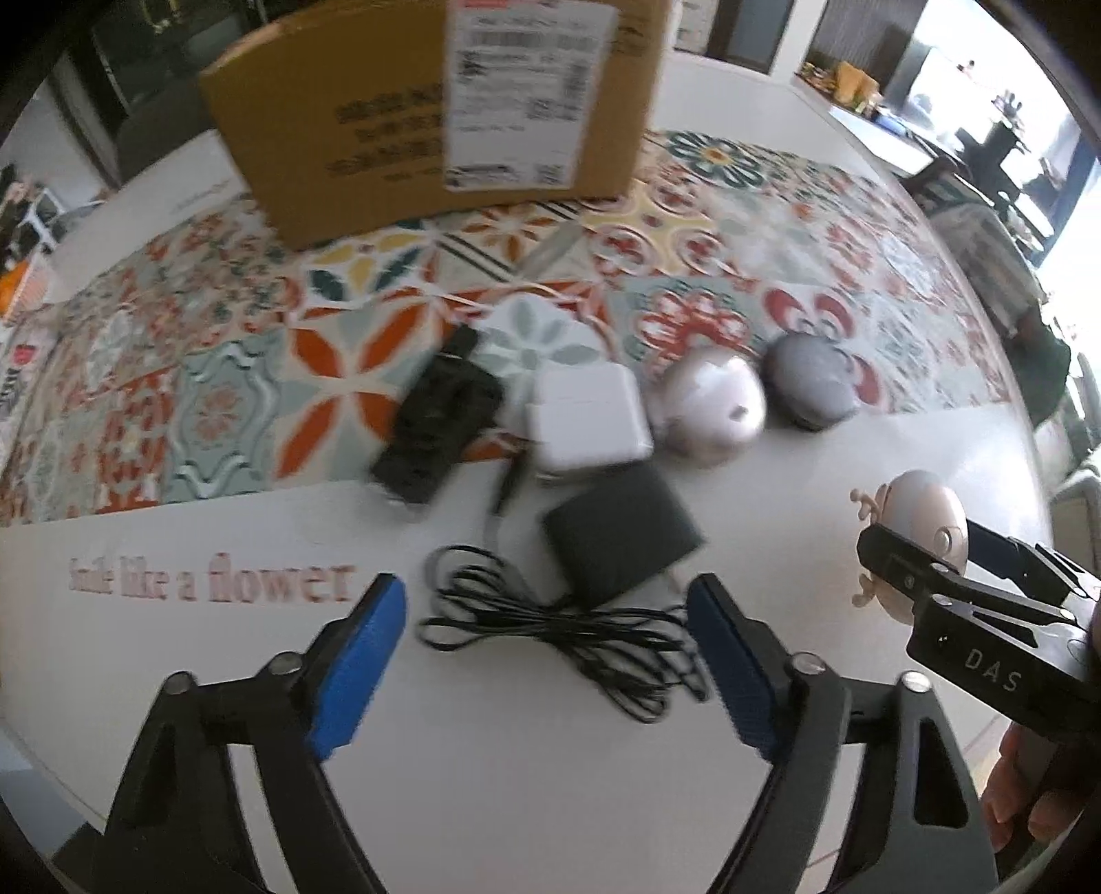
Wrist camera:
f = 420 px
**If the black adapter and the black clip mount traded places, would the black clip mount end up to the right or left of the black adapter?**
right

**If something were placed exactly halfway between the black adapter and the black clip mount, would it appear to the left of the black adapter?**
yes

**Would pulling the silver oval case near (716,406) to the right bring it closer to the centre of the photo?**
no

